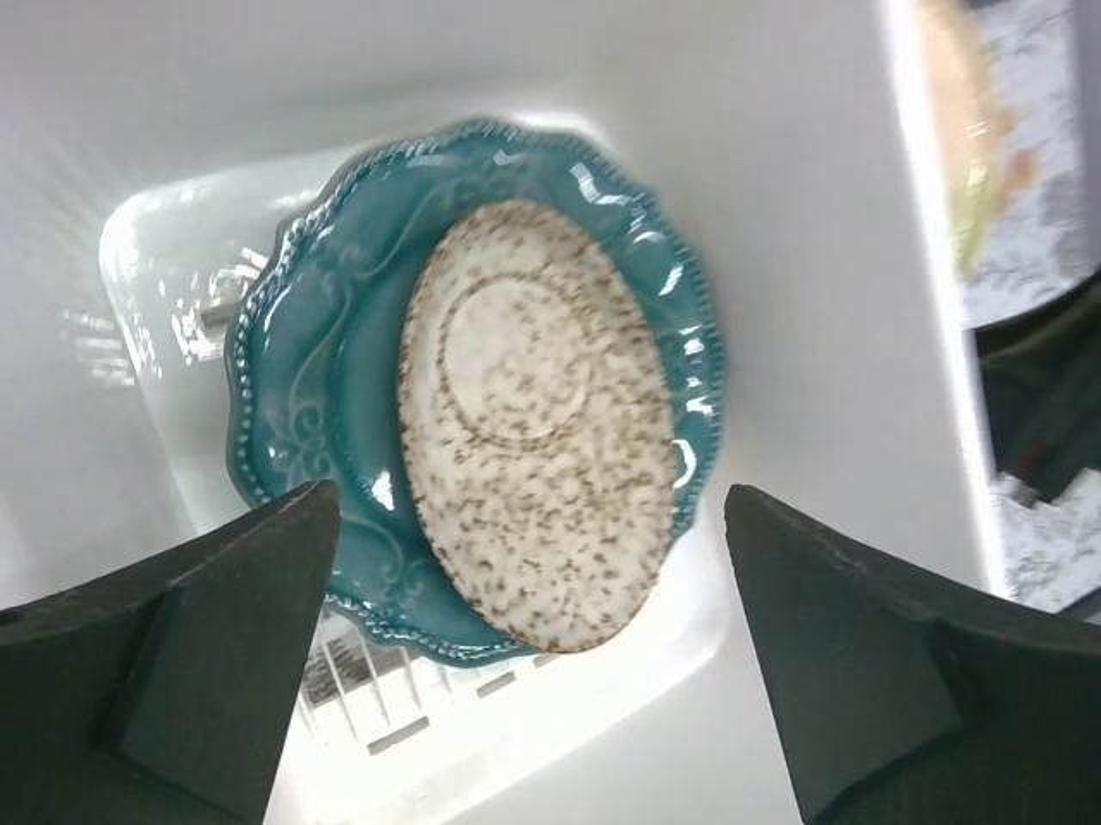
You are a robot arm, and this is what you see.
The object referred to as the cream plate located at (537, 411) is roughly 0.170 m long.
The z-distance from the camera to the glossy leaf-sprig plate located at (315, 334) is 0.228 m.
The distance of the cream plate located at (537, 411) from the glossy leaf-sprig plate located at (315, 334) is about 0.086 m.
